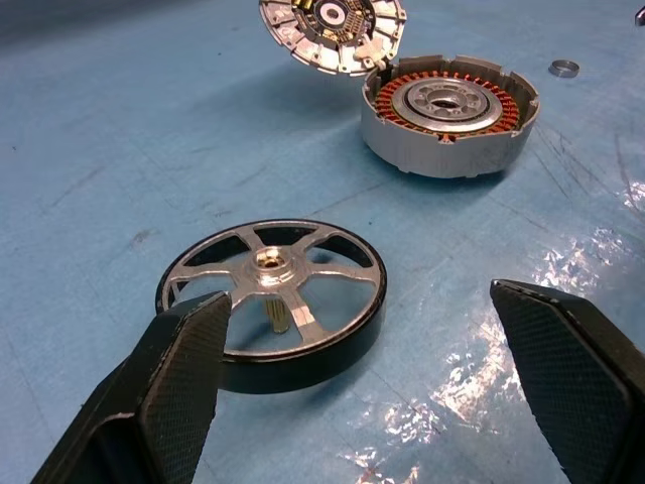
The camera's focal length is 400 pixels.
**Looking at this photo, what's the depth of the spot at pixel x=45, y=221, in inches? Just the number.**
9

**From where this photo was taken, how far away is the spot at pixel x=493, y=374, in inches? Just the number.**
6

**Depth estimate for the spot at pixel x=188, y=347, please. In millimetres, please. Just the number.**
78

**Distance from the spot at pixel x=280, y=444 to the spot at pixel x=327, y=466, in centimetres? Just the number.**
2

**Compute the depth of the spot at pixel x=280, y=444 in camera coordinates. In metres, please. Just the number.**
0.14

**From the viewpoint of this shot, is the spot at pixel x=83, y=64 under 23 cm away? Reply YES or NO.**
NO

